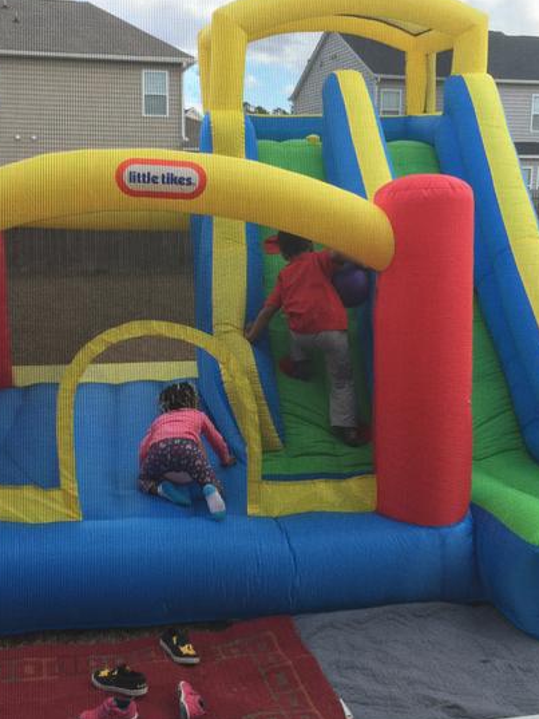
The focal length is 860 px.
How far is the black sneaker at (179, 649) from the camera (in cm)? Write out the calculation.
Edge pixels: (162, 632), (199, 662)
Real size across the view ~ 15.9 cm
Apparent size = sqrt((199 - 162)**2 + (662 - 632)**2) = 48 px
Depth = focal length * real size / apparent size = 860 * 15.9 / 48 = 284.9 cm
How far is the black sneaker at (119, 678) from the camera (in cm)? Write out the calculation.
Edge pixels: (91, 673), (148, 686)
Real size across the view ~ 17.3 cm
Apparent size = sqrt((148 - 91)**2 + (686 - 673)**2) = 58 px
Depth = focal length * real size / apparent size = 860 * 17.3 / 58 = 256.5 cm
